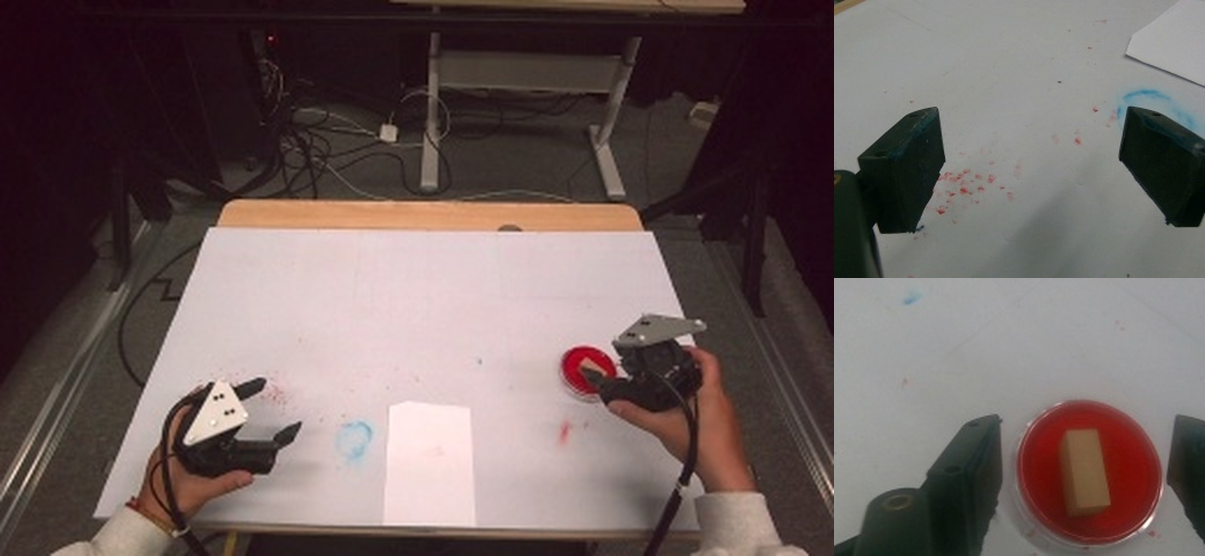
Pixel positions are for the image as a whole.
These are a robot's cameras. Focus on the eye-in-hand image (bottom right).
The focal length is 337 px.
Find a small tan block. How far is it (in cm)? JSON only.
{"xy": [1085, 473], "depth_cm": 14.7}
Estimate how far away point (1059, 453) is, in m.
0.17
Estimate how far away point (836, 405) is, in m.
0.17
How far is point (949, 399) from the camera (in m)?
0.19
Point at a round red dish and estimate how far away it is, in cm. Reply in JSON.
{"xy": [1126, 470], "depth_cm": 17.5}
